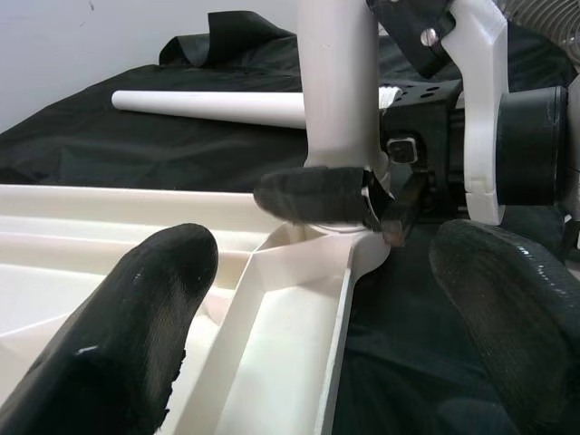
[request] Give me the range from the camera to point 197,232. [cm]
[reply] 9.1 centimetres or so.
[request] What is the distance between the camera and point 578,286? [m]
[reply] Depth: 0.063 metres.
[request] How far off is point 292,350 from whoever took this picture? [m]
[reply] Roughly 0.172 metres from the viewpoint.
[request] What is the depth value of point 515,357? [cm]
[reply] The depth is 6.9 centimetres.
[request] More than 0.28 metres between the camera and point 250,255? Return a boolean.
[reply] false
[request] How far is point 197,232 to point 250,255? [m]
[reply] ~0.092 metres
